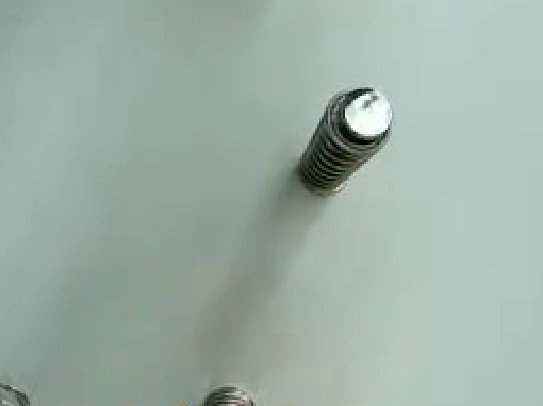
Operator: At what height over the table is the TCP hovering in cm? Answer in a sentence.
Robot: To bring its tips level with the table, the hand must descend 1.5 centimetres.
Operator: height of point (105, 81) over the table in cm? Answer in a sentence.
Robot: Relative to the table, the height of point (105, 81) is 0.0 centimetres.
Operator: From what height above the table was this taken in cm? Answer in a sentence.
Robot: The camera is 14.9 centimetres above the table.
